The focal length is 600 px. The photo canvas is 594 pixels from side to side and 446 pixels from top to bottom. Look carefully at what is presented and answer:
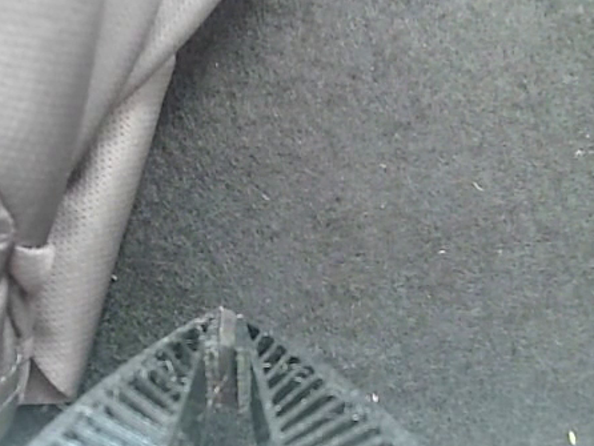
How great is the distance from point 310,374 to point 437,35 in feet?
0.34

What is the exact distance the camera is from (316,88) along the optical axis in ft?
0.56

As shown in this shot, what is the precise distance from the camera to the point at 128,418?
0.10m

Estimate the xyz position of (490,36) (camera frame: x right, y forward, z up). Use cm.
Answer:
(5.2, 17.1, 5.1)

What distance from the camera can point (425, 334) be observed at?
0.16 metres

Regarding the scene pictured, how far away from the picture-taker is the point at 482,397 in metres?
0.16

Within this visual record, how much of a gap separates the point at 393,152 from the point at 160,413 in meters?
0.10

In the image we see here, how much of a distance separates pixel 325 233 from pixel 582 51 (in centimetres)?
8.4

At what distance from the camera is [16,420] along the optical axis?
0.503 feet

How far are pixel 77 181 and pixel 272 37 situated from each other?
7.2 centimetres

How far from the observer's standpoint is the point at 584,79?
0.17 metres

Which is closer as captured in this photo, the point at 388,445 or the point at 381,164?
the point at 388,445

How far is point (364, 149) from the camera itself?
167mm

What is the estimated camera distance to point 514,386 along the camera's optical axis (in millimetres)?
156

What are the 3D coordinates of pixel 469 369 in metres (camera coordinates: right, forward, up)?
(0.043, 0.157, -0.037)

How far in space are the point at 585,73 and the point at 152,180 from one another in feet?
0.39

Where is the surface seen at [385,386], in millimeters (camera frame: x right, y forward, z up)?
(23, 156, -42)

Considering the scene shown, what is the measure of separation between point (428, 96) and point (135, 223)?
8.7 cm

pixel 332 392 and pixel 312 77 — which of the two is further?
pixel 312 77

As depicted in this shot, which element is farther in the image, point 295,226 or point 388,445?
point 295,226

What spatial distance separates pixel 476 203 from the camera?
0.537ft
